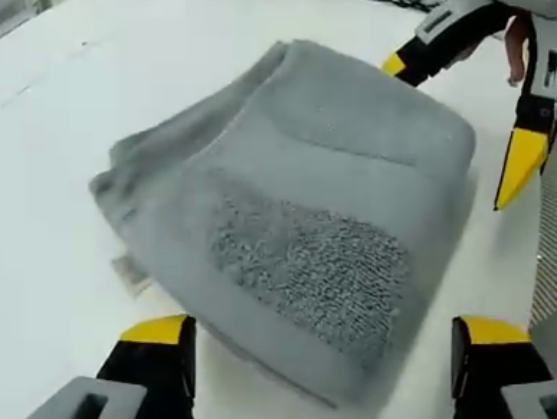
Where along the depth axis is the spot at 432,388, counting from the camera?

~4.7 in.

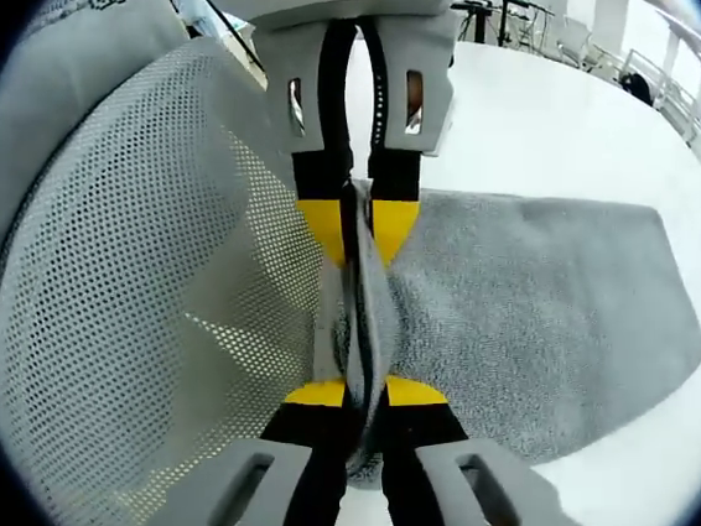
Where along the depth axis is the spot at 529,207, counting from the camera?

~6.7 in.

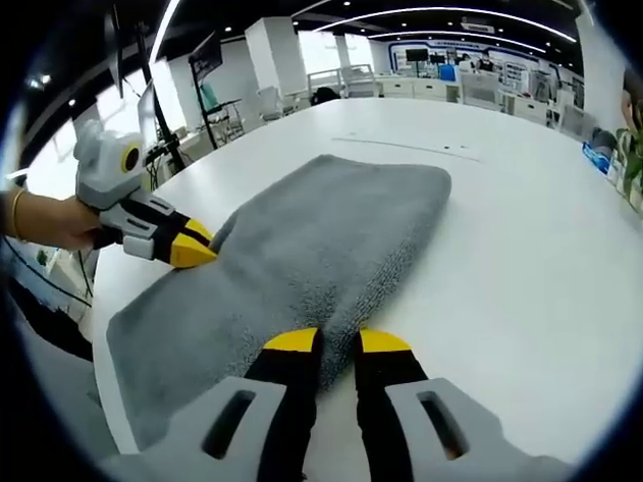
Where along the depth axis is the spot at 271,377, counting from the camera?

~2.7 in.

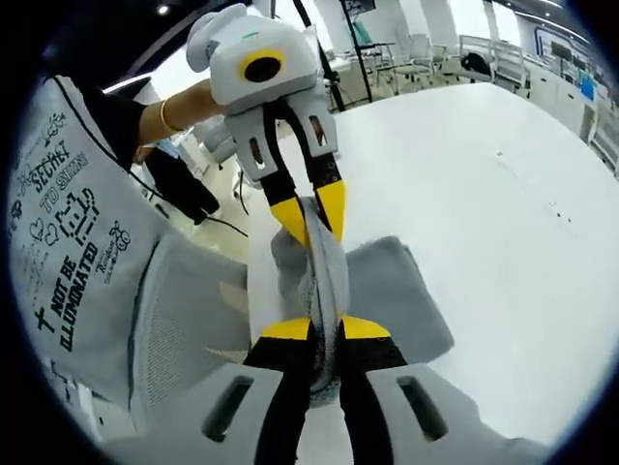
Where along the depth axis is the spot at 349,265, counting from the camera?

~10.0 in.

